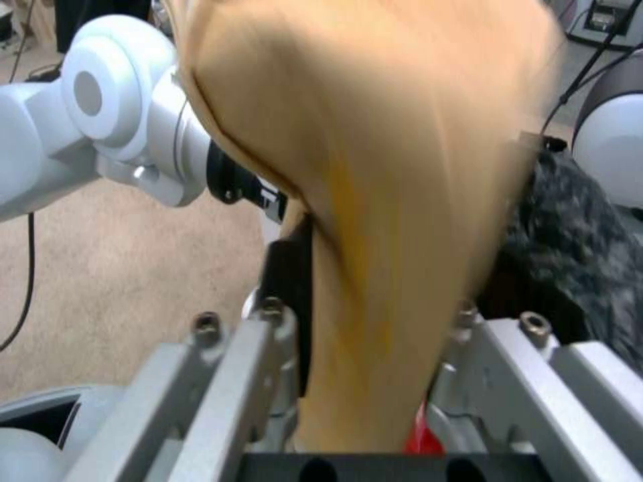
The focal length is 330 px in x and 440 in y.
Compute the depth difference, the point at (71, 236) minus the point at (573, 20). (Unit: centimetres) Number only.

-66.0

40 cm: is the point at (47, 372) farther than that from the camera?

Yes.

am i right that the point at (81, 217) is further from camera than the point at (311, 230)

Yes.

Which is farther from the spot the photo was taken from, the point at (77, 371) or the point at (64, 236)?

point at (64, 236)

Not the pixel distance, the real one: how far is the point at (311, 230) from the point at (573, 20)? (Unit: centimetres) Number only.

226.3

